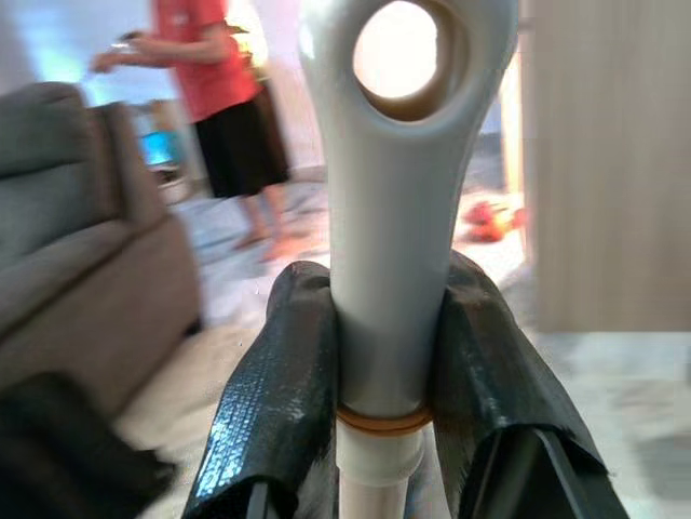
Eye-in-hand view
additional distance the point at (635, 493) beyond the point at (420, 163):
30.0 inches
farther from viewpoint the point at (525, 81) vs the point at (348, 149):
the point at (525, 81)
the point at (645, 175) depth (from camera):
37.3 inches
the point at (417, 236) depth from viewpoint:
2.7 inches
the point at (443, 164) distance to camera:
2.5 inches
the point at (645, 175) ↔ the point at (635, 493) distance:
25.3 inches
